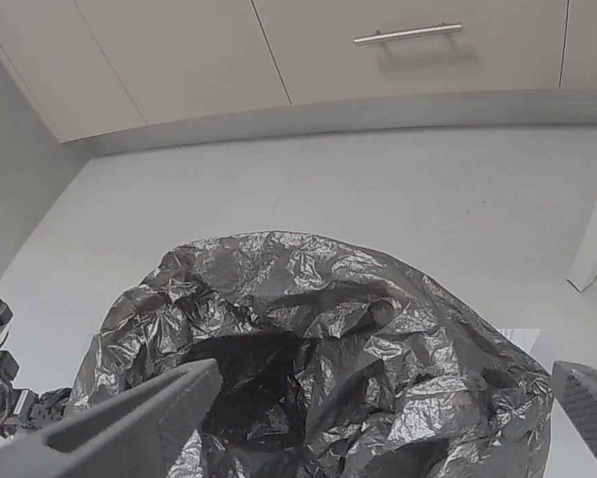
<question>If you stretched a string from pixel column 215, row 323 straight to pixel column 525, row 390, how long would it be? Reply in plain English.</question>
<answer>I get 18.6 cm.</answer>
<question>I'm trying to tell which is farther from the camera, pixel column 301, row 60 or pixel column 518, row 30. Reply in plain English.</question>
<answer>Pixel column 301, row 60 is more distant.</answer>
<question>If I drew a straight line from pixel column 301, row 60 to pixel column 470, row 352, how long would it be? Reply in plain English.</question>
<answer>About 51.2 cm, straight-line.</answer>
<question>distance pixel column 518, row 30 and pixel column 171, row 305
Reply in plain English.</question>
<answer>Looks like 51.4 cm.</answer>
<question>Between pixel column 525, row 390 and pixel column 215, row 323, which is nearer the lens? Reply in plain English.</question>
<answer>The nearer one is pixel column 525, row 390.</answer>
